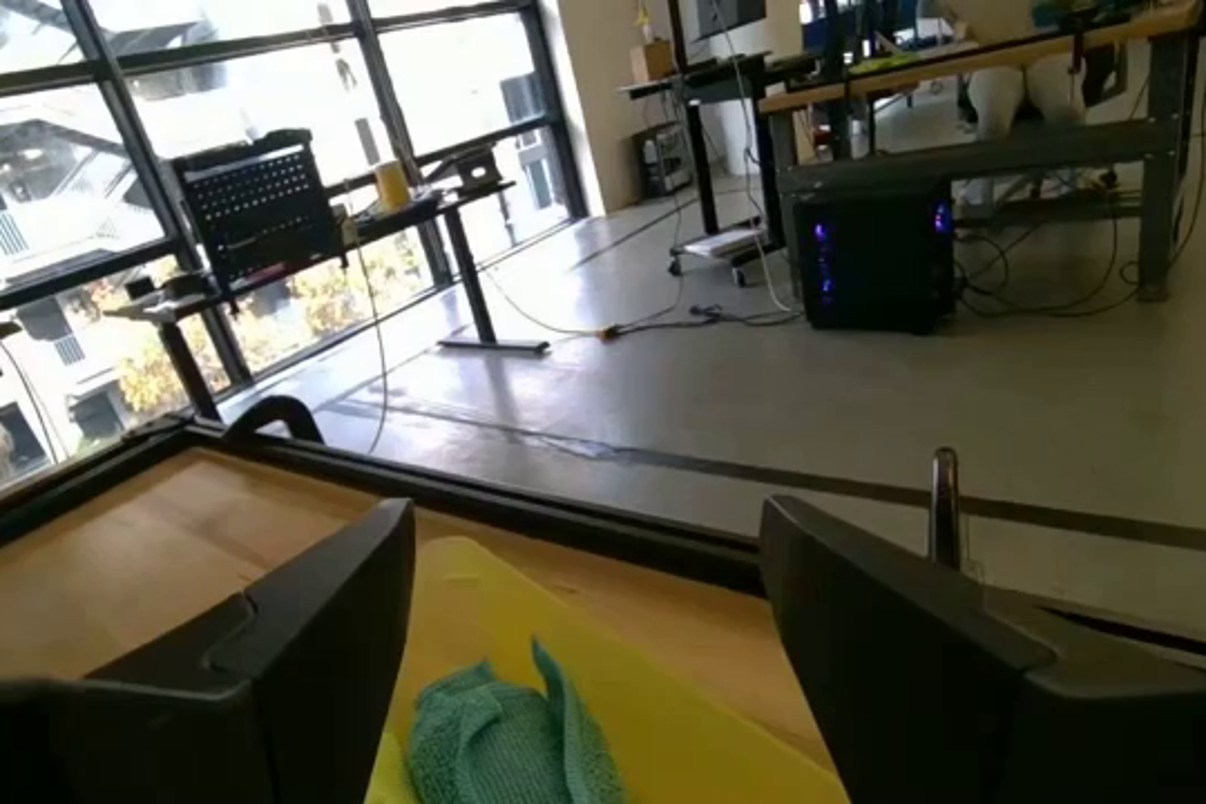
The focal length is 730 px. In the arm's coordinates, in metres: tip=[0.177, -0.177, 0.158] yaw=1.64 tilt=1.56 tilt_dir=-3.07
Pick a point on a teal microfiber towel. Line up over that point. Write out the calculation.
Teal microfiber towel: at (505, 744)
Spot straight below the gripper: below the picture
Offset right in the picture ≈ -0.049 m
Offset up in the picture ≈ 0.091 m
Picture right, in the arm's axes = (cos(yaw), sin(yaw)) = (cos(1.64), sin(1.64)) = (-0.069, 0.998)
Picture up, in the arm's axes = (-sin(yaw), cos(yaw)) = (-0.998, -0.069)
Move = offset right * picture right + offset up * picture up = -0.049 * (-0.069, 0.998) + 0.091 * (-0.998, -0.069) = (-0.087, -0.055) m
New position = tip + move = (0.177, -0.177) + (-0.087, -0.055) = (0.090, -0.232) m
Distance to move = sqrt((-0.087)^2 + (-0.055)^2) = 0.103 m
Lined up to begin with (within 0.02 m)? 0.103 >= 0.02, so no
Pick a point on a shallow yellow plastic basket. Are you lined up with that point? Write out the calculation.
Shallow yellow plastic basket: at (695, 755)
Spot straight below the gripper: below the picture
Offset right in the picture ≈ 0.012 m
Offset up in the picture ≈ 0.087 m
Picture right, in the arm's axes = (cos(yaw), sin(yaw)) = (cos(1.64), sin(1.64)) = (-0.069, 0.998)
Picture up, in the arm's axes = (-sin(yaw), cos(yaw)) = (-0.998, -0.069)
Move = offset right * picture right + offset up * picture up = 0.012 * (-0.069, 0.998) + 0.087 * (-0.998, -0.069) = (-0.088, 0.006) m
New position = tip + move = (0.177, -0.177) + (-0.088, 0.006) = (0.089, -0.171) m
Distance to move = sqrt((-0.088)^2 + 0.006^2) = 0.088 m
Lined up (within 0.02 m)? 0.088 >= 0.02, so no
